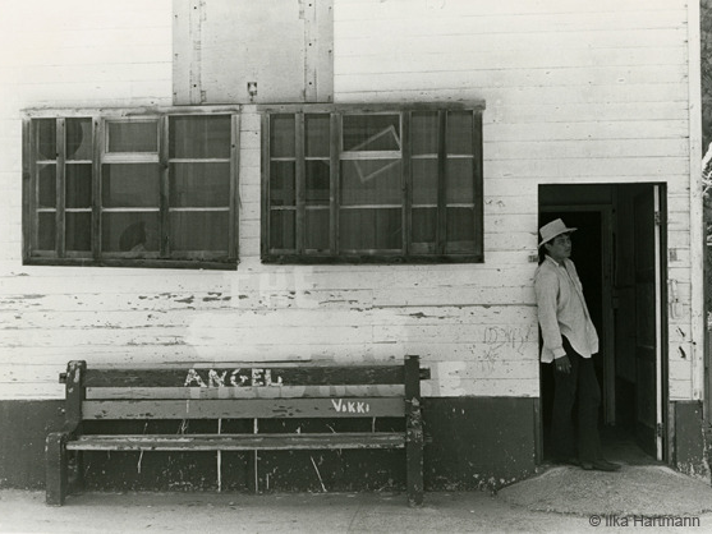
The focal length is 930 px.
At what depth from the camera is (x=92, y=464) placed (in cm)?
774

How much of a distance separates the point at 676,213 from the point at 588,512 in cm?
251

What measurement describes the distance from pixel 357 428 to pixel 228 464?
1107 millimetres

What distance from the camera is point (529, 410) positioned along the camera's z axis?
7.56 meters

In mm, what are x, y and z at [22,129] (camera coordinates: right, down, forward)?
(-2827, -1164, 7873)

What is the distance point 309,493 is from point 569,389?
2.29 m

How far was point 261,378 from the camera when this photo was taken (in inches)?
293

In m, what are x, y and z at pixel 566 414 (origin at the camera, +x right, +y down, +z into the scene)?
(1.74, 1.22, 7.71)

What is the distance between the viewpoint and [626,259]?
8.99 meters

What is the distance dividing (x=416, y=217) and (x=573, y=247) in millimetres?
3154

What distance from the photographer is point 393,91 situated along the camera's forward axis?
7.70 meters

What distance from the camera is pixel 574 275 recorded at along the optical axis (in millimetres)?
7750

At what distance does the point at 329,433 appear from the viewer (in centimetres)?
752

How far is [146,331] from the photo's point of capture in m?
7.76

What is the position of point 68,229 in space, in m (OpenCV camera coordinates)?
(-2.43, -0.32, 7.84)

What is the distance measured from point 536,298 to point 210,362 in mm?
2724

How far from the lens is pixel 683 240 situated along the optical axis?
7.55 meters

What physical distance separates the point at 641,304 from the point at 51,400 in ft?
17.1
